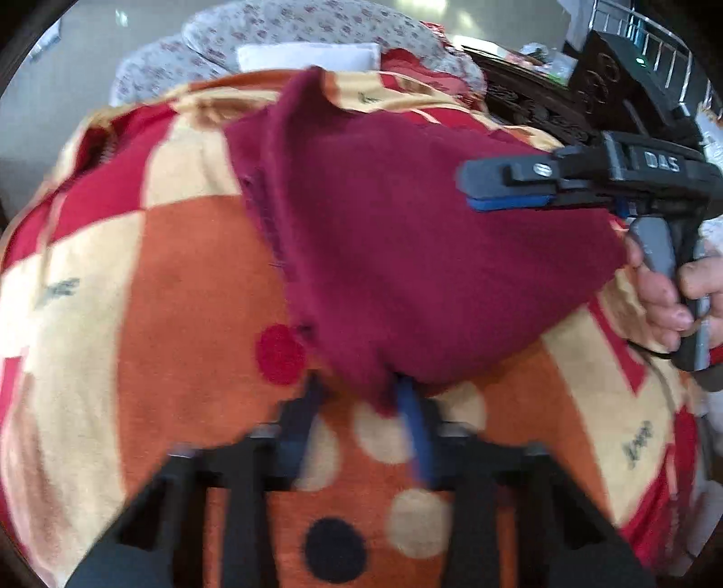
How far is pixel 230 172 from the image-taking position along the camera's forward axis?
17.0 cm

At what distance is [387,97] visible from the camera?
385mm

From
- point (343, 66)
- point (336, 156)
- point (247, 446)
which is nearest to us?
point (247, 446)

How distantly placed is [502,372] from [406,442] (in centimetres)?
7.3

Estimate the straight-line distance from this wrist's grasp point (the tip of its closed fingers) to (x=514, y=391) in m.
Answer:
0.093

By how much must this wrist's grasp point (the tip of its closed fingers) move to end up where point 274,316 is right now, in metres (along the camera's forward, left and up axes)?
(0.011, 0.045, 0.028)

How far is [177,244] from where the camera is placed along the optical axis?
144mm

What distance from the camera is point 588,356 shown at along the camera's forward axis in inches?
6.27

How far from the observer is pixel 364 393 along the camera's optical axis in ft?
0.385

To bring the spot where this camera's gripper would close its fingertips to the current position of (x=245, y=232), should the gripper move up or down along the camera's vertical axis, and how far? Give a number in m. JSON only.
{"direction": "up", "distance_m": 0.080}

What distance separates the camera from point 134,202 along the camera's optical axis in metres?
0.145

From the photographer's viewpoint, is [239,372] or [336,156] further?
[336,156]

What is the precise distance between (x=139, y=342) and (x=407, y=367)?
134mm

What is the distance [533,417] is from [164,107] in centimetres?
47.0

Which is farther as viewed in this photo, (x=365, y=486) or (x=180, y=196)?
(x=180, y=196)

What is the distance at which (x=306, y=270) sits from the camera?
0.111m

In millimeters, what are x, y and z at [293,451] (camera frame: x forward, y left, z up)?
(74, 20, -44)

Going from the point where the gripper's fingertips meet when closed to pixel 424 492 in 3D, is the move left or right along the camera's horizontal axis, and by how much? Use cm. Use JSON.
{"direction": "right", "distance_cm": 3.0}

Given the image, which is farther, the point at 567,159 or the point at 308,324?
the point at 308,324

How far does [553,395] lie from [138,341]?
0.243 m

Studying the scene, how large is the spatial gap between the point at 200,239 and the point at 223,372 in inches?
3.43

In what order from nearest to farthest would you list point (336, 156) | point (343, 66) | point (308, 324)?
point (308, 324) → point (336, 156) → point (343, 66)

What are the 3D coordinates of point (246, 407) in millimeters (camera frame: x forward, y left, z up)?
(112, 51, -46)

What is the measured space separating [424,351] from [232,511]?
0.319 ft

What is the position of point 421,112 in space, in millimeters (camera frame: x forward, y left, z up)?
(375, -102, 318)

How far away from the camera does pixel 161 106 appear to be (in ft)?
0.745

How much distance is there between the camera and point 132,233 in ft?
0.451
